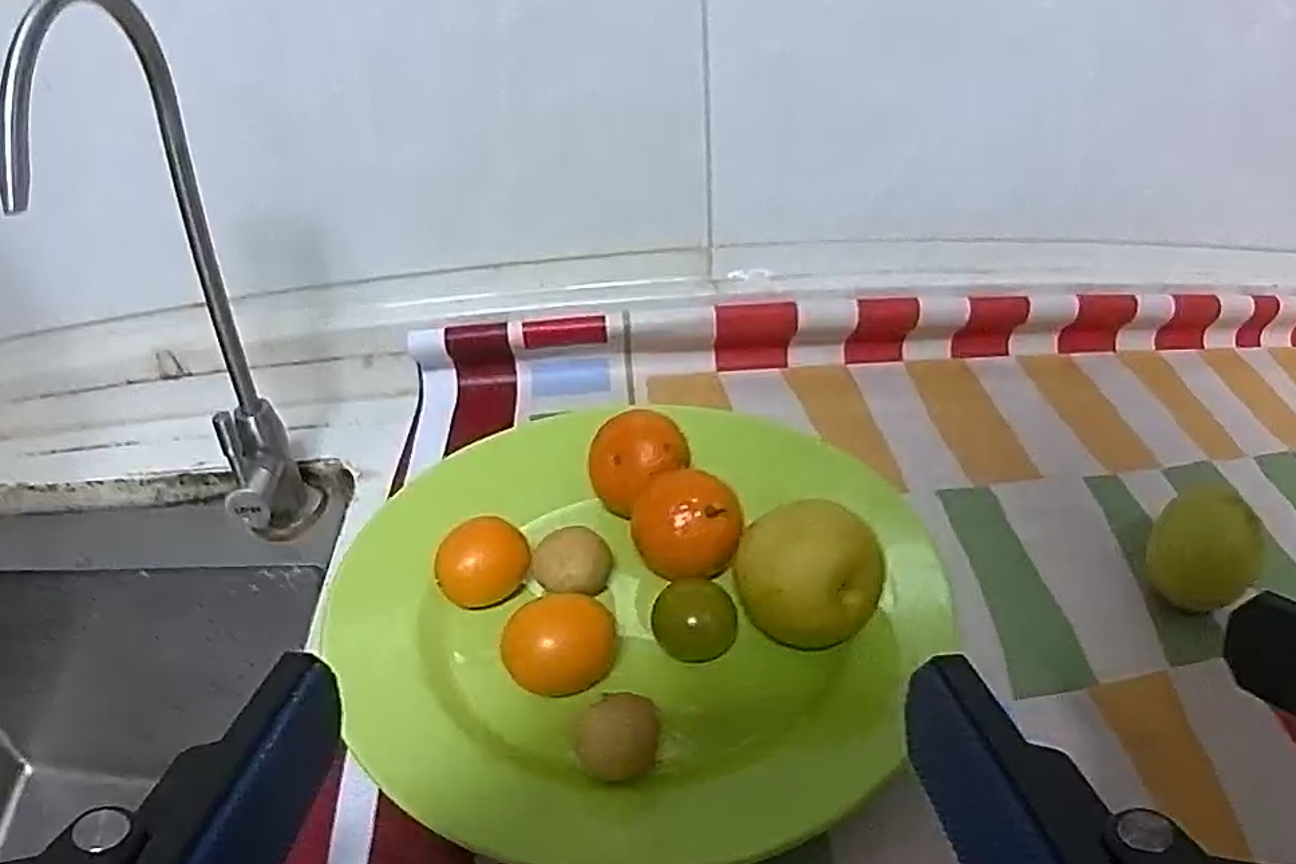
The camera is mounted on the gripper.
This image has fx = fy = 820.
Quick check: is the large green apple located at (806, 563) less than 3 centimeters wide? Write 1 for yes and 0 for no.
0
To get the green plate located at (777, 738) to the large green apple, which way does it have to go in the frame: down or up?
Up.
